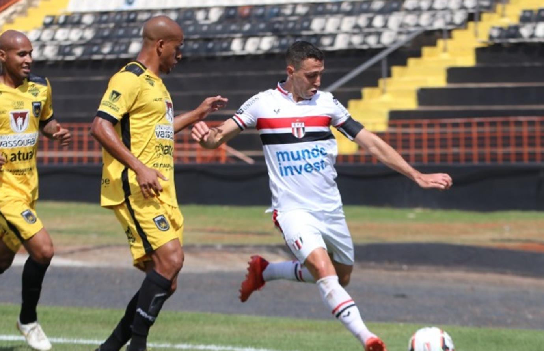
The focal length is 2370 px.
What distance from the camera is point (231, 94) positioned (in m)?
46.5

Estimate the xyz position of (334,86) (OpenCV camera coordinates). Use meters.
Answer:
(1.19, -1.67, 44.77)

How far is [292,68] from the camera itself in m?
15.4

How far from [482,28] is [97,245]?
633 inches

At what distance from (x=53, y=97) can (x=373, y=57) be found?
318 inches

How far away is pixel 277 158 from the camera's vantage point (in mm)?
15578

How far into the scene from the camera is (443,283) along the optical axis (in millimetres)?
27632

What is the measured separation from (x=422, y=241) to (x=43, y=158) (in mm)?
15710

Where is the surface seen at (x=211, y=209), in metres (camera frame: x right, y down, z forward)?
(-1.09, 0.62, 43.01)

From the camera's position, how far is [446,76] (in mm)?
44889

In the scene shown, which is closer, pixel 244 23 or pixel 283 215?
pixel 283 215

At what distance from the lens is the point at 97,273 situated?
27746 millimetres

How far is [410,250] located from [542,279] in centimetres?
227

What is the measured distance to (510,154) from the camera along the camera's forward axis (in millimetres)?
40324

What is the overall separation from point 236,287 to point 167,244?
12.5 metres

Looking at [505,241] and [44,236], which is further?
[505,241]

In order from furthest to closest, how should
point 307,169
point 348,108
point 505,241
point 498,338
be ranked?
point 348,108, point 505,241, point 498,338, point 307,169

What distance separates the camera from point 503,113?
4151cm

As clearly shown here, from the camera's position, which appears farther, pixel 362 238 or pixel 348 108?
pixel 348 108

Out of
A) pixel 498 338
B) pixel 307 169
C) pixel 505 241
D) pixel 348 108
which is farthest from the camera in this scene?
pixel 348 108

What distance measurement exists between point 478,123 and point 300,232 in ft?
83.1

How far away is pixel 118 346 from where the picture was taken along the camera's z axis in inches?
559

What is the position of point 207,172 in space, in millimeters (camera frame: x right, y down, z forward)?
(-1195, -48, 44288)
